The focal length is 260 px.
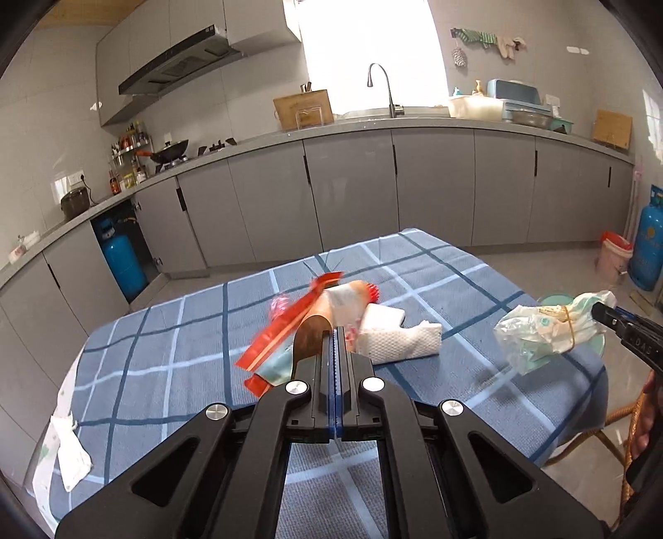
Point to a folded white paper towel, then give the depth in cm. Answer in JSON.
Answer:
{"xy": [398, 340], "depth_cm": 29.2}

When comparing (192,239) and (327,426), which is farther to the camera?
(192,239)

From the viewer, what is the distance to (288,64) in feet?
4.38

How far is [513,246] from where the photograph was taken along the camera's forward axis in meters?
1.26

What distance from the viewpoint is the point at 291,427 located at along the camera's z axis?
0.216 ft

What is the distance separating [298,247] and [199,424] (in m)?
1.42

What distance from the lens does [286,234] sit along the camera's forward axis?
1.42 meters

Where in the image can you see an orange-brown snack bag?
[332, 311]

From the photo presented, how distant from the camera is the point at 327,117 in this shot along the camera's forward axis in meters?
1.43

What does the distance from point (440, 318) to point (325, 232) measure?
108.8cm

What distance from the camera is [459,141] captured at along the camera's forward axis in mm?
1016

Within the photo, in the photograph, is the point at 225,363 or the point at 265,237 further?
the point at 265,237

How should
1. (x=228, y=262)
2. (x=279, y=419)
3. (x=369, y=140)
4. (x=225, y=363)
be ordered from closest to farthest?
(x=279, y=419) < (x=225, y=363) < (x=369, y=140) < (x=228, y=262)

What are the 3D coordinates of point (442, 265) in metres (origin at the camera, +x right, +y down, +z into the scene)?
(0.222, -0.012, 0.464)

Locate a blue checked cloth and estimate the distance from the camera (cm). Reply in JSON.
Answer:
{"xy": [174, 357], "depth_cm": 35.8}

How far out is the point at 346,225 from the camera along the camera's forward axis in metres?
1.35

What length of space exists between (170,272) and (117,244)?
489 mm

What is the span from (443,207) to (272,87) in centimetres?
140.2

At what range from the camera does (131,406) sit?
26.2 cm

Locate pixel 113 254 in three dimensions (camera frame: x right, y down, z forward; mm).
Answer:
(-1475, -120, 1295)
